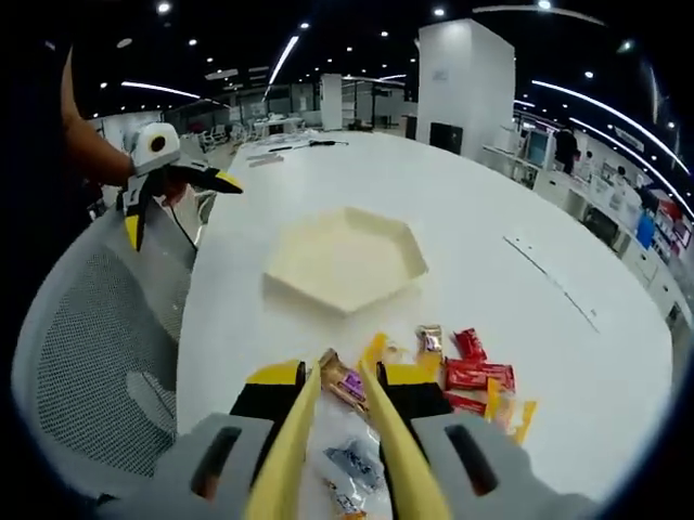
<question>So how much further back is pixel (240,150) than pixel (229,277), then? A rough figure will do.</question>
<answer>0.9 m.</answer>
<question>Pixel (294,133) vs pixel (371,74): is the first one farther from the camera?</question>
<answer>No.</answer>
<question>How far into the scene is pixel (187,115), counting from the camera? A rough figure will do.</question>
<answer>4.5 m.</answer>
<question>Need depth of pixel (259,95) from the camera. A rough figure will do.</question>
<answer>4.8 m.</answer>
